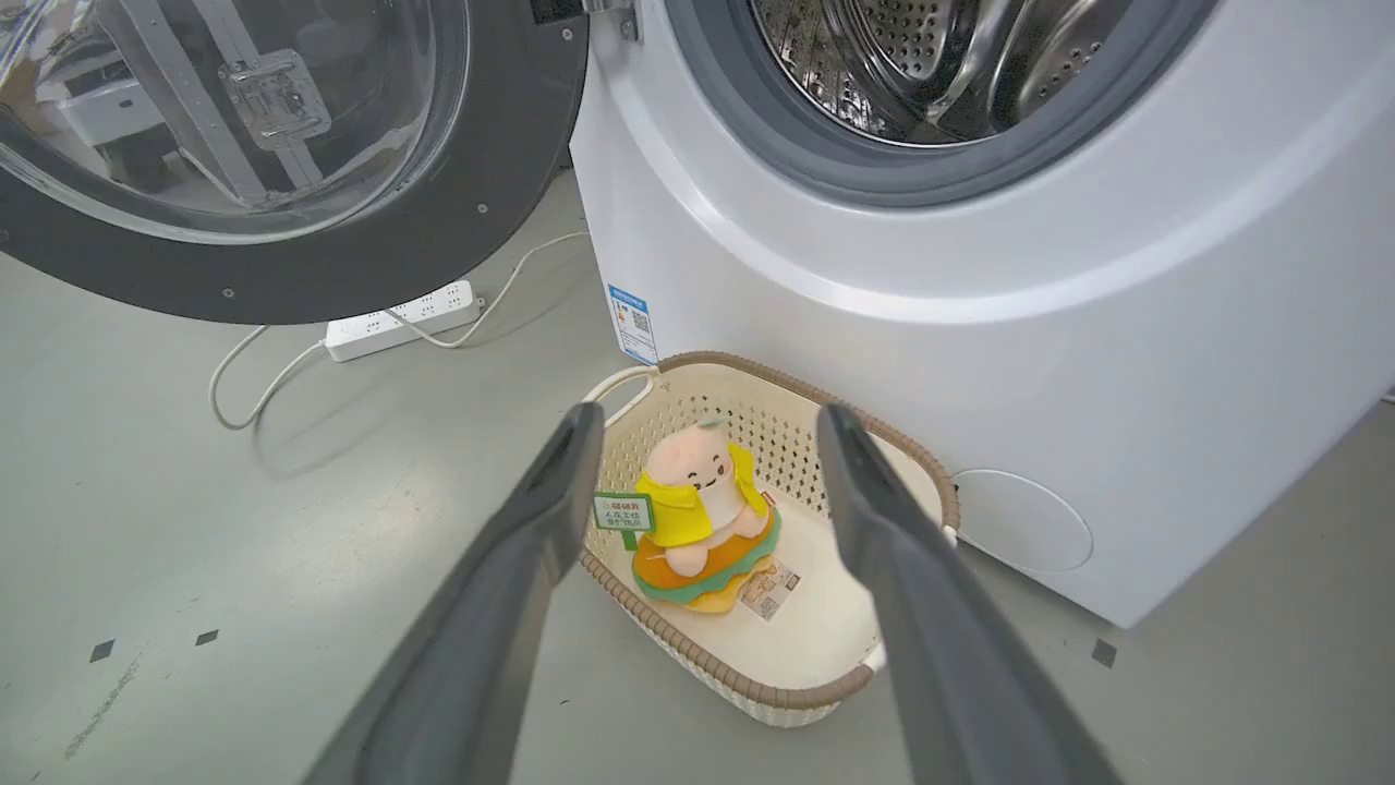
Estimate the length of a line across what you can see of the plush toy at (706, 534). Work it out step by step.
Physical size ≈ 16.9 cm
Edges: (704, 612), (710, 420)
Size in pixels = √((710 - 704)² + (612 - 420)²) = 192 px
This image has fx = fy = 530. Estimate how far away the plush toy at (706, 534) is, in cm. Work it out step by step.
Distance from the camera = focal length × physical size / size in pixels = 530 × 16.9 / 192 = 46.7 cm
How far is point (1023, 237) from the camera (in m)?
0.32
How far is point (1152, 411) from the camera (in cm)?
30.4
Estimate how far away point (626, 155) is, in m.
0.49
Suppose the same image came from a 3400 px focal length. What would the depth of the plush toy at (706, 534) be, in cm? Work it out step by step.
Distance from the camera = focal length × physical size / size in pixels = 3400 × 16.9 / 192 = 299.3 cm
